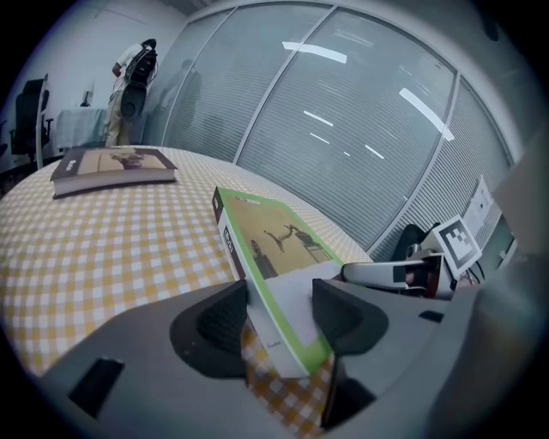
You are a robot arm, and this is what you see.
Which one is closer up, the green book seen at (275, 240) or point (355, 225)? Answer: green book seen at (275, 240)
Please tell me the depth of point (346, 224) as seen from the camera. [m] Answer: 0.745
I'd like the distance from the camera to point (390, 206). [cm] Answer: 62.5
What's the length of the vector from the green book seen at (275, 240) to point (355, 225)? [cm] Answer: 73.6
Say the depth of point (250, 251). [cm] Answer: 13.2
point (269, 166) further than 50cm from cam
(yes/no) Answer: yes
